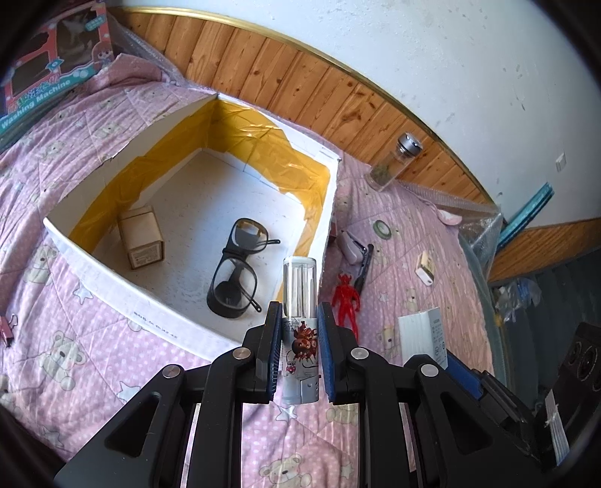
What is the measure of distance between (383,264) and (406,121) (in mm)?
464

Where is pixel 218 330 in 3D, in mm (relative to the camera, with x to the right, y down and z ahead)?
(-89, 91, 239)

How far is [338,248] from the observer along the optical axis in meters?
0.40

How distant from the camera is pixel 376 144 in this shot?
2.142ft

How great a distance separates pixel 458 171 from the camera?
0.68 m

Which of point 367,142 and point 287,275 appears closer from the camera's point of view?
point 287,275

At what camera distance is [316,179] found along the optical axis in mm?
372

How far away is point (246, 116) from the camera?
31.0 cm

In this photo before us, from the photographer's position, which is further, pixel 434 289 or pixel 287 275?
pixel 434 289

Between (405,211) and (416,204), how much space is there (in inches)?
5.72

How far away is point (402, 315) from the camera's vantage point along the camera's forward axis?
39.9 centimetres

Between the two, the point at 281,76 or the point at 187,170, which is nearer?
the point at 187,170

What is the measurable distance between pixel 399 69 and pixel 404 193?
0.42m

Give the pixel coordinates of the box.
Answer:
(113, 270)

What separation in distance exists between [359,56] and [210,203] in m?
0.54

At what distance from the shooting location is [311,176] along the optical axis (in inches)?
14.65

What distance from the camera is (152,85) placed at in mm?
415

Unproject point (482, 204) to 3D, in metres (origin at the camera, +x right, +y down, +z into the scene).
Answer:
(0.823, -0.199, 0.773)
